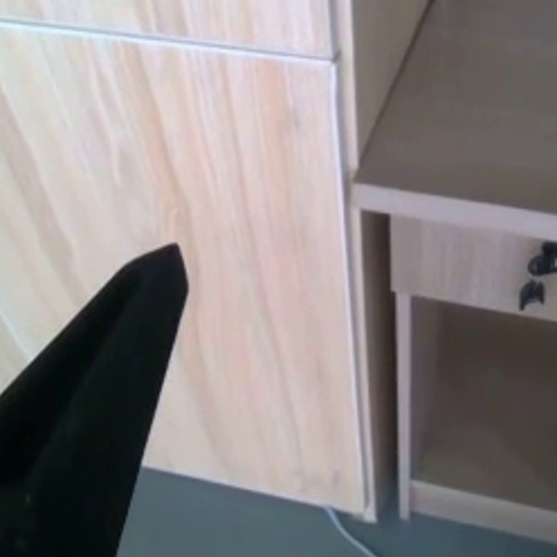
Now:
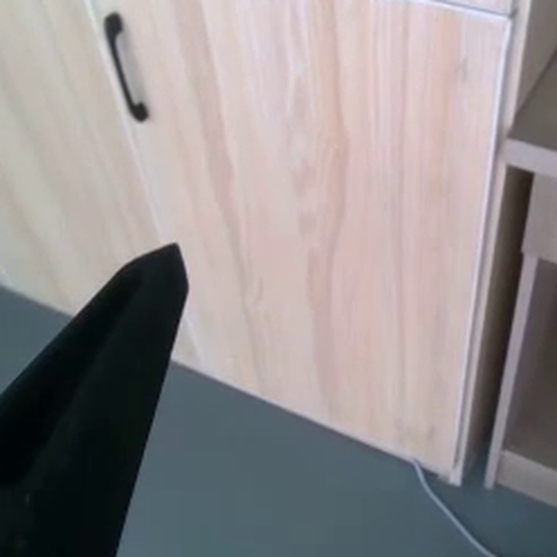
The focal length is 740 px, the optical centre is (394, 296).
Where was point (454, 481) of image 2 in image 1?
[369, 519]
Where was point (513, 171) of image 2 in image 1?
[367, 215]
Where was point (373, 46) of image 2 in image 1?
[194, 103]
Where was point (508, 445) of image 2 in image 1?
[416, 476]
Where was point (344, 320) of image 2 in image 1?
[223, 381]
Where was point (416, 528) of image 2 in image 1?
out of view
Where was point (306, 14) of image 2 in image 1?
[114, 77]
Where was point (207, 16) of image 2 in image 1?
[5, 89]
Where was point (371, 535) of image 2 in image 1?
out of view
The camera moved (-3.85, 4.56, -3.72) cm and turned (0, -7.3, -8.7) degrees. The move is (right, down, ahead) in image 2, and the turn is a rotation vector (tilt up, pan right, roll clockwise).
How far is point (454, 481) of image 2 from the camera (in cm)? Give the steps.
Match in image 1: (369, 519)
Lens distortion: small
With the camera's turn undone = (369, 519) rotated by (0, 7.3, 8.7) degrees = (430, 520)
Disparity in y = 520 - 481 = 39 px
Pixels from centre = 520 - 296 = 224 px
Depth = (focal length · move down - pixels from centre · move ahead) / disparity = (740 · 4.56 - 224 · (-3.72)) / 39 = (3374.4 - (-833.28)) / 39 = 4207.68 / 39 = 107.9 cm
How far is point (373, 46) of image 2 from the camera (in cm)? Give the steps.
Match in image 1: (194, 103)
Lens distortion: small
With the camera's turn undone = (194, 103) rotated by (0, 7.3, 8.7) degrees = (322, 87)
Disparity in x = 322 - 373 = -51 px
Pixels from centre = 322 - 394 = -72 px
Depth = (focal length · move right - pixels from centre · move ahead) / disparity = (740 · (-3.85) - (-72) · (-3.72)) / (-51) = (-2849 - 267.84) / (-51) = -3116.84 / (-51) = 61.1 cm
